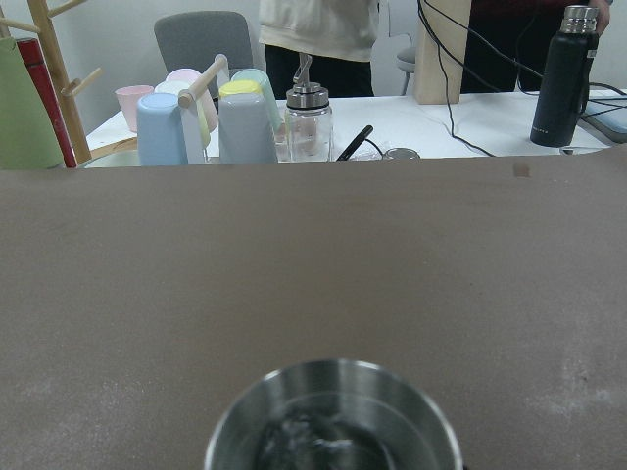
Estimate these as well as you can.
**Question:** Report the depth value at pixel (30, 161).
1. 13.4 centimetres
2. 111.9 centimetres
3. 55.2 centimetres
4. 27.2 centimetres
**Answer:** 3

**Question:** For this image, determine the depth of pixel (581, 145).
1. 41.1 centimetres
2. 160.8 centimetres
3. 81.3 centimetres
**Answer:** 3

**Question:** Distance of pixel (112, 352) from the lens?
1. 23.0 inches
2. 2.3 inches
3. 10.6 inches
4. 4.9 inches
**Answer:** 3

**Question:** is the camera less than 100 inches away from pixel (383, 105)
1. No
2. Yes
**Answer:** 2

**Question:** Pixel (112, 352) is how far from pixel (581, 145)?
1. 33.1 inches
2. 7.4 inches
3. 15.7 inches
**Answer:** 1

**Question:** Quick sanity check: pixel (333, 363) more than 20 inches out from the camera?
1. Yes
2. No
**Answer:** 2

